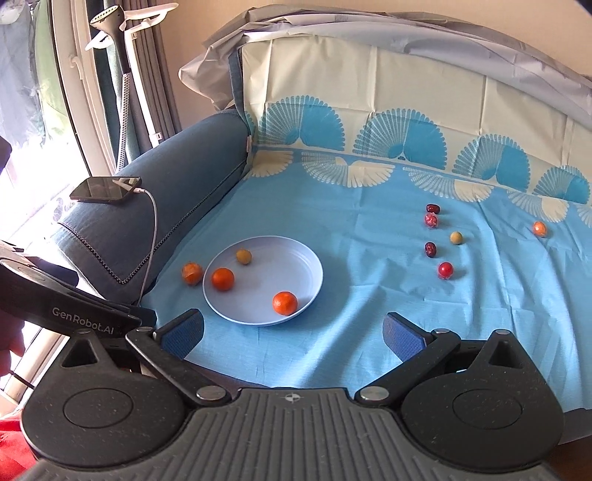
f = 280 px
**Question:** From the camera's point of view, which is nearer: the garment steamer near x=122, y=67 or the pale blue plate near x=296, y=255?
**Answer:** The pale blue plate is closer.

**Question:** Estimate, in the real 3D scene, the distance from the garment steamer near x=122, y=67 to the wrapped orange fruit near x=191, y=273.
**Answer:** Just about 75.8 cm.

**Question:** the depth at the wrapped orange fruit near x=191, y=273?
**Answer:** It's about 44.8 cm away.

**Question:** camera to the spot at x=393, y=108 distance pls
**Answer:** That's 65.2 cm.

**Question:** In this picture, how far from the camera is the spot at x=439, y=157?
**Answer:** Roughly 67.9 cm.

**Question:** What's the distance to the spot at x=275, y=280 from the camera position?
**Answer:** I'd say 46.0 cm.

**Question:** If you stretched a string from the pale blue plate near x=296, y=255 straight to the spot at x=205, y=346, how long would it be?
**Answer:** ~22.1 cm

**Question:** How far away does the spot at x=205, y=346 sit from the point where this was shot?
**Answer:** Estimated at 38.1 cm.

